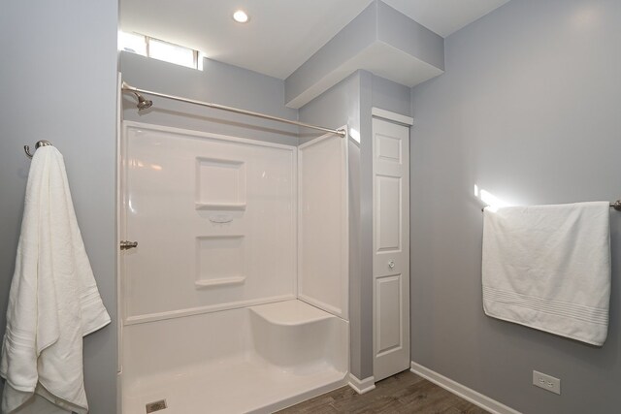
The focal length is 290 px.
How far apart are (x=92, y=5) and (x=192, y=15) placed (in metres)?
0.88

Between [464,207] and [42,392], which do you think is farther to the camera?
[464,207]

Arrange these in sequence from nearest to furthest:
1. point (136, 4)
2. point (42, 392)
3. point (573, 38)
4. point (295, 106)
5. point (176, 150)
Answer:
point (42, 392) → point (573, 38) → point (136, 4) → point (176, 150) → point (295, 106)

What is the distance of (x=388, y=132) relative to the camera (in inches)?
93.6

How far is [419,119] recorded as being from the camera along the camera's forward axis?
2449 mm

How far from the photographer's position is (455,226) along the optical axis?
216cm

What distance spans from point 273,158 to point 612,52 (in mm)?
2299

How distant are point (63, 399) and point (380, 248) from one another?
1958 millimetres

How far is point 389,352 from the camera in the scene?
2.33 metres

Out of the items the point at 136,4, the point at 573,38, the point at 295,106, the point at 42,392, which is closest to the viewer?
the point at 42,392

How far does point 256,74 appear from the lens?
2744 mm

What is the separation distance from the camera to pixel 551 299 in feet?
5.24

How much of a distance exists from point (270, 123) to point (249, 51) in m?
0.62

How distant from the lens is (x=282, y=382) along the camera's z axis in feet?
7.13

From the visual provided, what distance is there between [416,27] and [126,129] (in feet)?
7.29

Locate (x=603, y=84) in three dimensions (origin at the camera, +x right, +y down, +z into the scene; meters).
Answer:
(1.51, -0.63, 1.50)

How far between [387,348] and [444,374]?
1.45 ft

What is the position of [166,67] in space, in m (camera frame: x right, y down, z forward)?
(-1.16, -1.13, 2.35)

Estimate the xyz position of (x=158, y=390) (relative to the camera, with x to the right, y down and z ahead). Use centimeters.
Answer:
(-108, 131, 207)

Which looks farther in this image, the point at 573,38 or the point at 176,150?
the point at 176,150

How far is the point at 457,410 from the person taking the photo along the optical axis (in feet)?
6.30

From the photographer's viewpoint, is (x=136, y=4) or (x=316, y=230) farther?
(x=316, y=230)

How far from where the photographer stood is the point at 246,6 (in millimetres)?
1925
